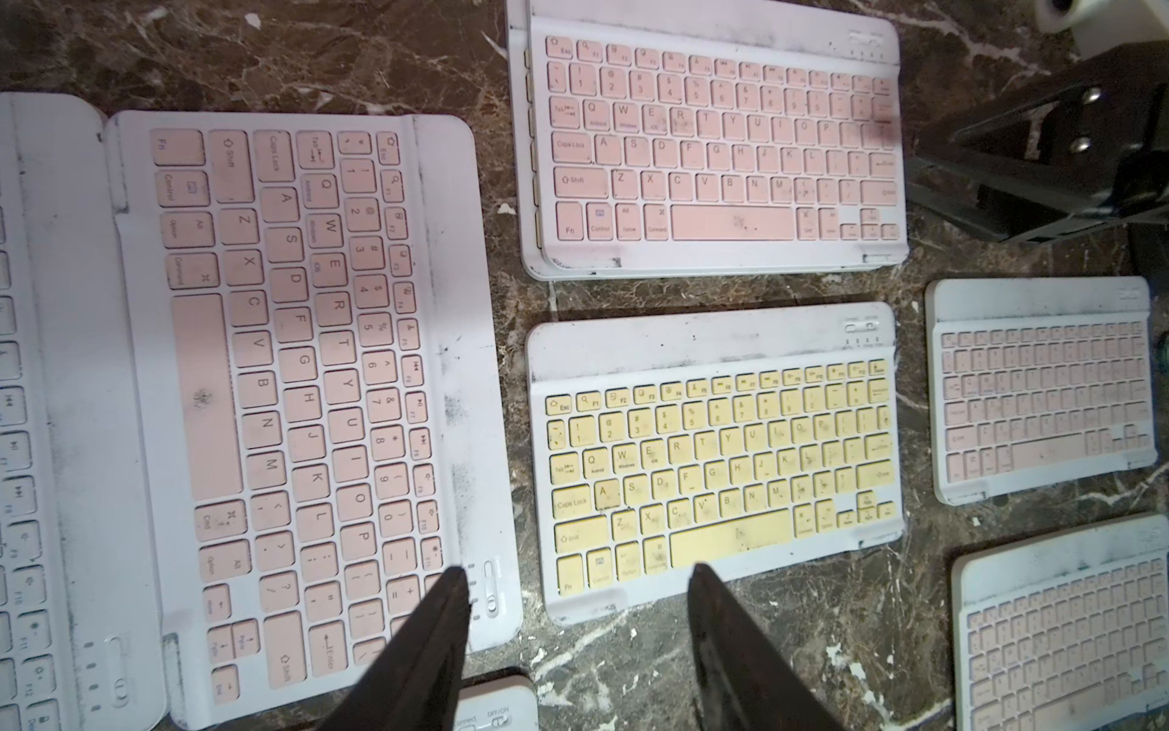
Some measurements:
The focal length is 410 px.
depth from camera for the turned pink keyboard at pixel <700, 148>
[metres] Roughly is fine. 0.23
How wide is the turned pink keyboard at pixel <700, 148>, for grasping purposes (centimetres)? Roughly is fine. 10
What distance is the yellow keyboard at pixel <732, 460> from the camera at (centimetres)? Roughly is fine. 25
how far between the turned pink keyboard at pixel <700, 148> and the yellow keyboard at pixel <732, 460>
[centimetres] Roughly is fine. 17
